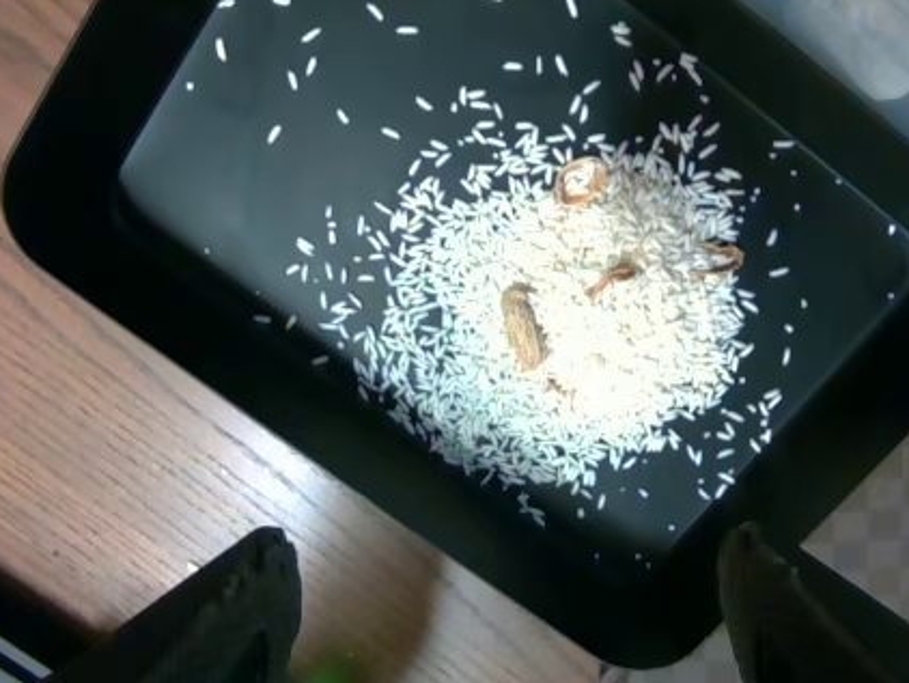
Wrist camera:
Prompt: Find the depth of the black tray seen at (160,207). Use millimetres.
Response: I'd estimate 251 mm.

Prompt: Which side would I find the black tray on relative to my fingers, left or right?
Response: It's left for the black tray.

